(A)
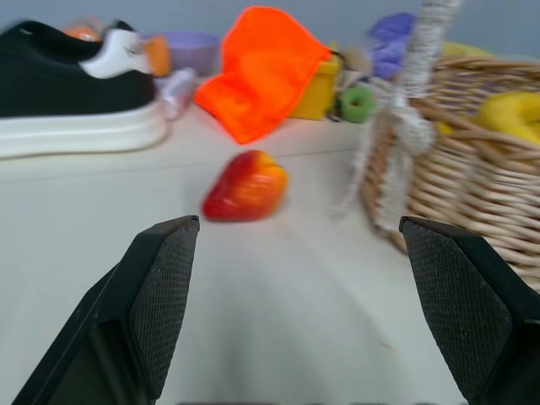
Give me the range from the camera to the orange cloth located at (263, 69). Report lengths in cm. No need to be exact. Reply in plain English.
39 cm.
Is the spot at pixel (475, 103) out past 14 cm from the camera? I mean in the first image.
yes
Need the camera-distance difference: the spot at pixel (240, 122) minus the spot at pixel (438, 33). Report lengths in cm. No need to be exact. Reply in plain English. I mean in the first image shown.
The gap is 19 cm.
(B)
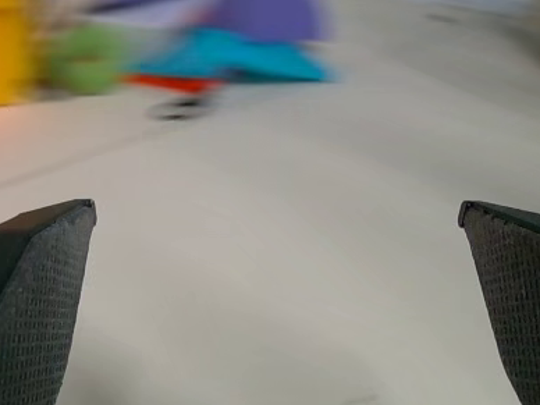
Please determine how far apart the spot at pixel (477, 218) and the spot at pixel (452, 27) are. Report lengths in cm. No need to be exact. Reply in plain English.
About 48 cm, straight-line.
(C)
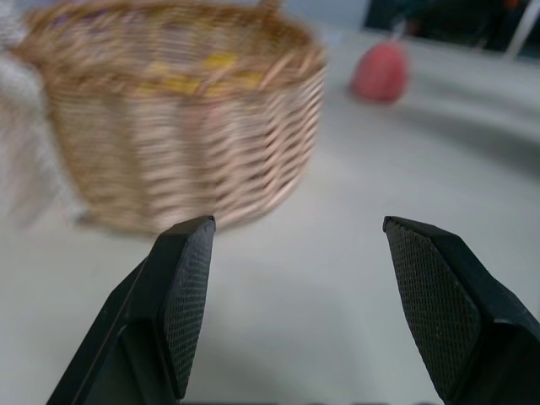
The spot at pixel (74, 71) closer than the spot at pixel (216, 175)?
yes
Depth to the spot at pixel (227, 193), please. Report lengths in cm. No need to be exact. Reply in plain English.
20 cm, roughly.
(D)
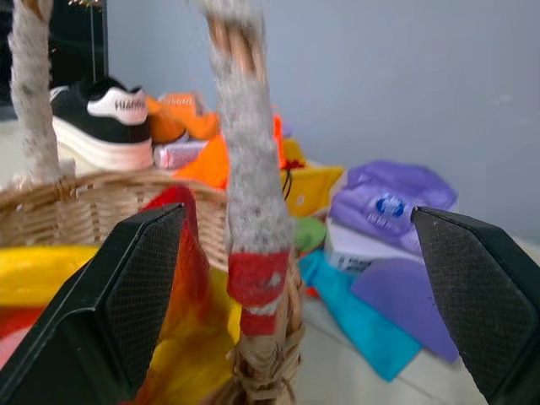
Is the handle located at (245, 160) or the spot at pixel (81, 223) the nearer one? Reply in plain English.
The handle located at (245, 160), by the look of it.
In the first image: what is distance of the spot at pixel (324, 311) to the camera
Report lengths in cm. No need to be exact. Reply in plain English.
Its depth is about 20 cm.
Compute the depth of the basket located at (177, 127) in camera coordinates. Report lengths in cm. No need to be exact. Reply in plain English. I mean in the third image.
About 16 cm.
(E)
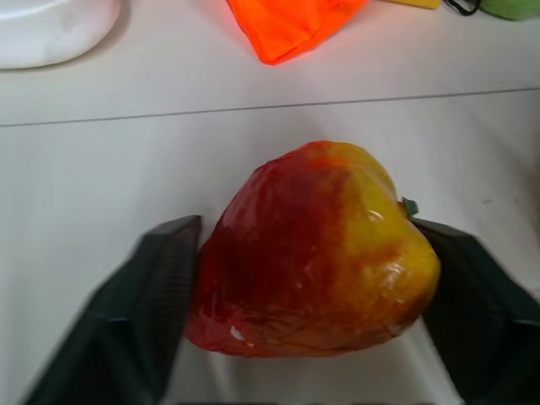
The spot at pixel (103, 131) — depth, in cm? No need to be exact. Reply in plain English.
That's 14 cm.
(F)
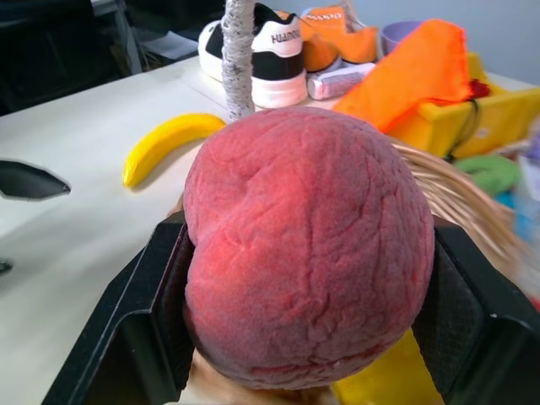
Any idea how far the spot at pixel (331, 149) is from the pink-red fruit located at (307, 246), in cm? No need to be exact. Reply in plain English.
My estimate is 2 cm.
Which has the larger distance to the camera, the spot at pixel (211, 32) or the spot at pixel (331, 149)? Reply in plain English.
Looks like the spot at pixel (211, 32).
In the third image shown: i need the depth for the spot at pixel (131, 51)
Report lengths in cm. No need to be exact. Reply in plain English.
Close to 29 cm.
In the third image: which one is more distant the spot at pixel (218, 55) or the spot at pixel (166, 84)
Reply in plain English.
The spot at pixel (218, 55) is the farther one.
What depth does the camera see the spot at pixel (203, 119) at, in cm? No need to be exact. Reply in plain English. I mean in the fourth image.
62 cm or so.
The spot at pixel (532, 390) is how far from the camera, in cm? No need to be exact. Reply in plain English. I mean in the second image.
8 cm.
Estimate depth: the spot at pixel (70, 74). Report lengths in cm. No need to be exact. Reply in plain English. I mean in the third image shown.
Close to 14 cm.
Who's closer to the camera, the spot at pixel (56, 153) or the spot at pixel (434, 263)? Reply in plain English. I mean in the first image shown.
Pretty sure it's the spot at pixel (434, 263).
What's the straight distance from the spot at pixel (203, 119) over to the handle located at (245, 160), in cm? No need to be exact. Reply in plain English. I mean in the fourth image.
Approximately 57 cm.
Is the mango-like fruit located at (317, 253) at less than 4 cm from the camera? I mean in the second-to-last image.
no
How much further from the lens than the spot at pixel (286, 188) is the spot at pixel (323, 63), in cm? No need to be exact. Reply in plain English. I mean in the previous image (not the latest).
My estimate is 10 cm.
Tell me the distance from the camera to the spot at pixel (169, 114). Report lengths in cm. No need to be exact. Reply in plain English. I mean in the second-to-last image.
15 cm from the camera.
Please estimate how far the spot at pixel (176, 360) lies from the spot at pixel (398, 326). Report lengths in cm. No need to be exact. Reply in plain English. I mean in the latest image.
I get 4 cm.
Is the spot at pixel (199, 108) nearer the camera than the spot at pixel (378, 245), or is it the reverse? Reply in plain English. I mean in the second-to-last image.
Pretty sure it's the spot at pixel (378, 245).
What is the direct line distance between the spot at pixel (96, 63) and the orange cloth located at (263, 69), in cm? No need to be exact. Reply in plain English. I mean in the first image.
The distance is about 18 cm.
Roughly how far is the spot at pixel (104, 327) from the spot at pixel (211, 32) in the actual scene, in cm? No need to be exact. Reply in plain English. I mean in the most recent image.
Straight line: 57 cm.
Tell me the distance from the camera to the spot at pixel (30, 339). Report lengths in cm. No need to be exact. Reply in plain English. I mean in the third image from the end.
Somewhere near 5 cm.
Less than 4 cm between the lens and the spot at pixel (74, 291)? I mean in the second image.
no
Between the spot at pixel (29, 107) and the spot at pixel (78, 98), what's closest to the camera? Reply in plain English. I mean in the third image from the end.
The spot at pixel (29, 107), I think.
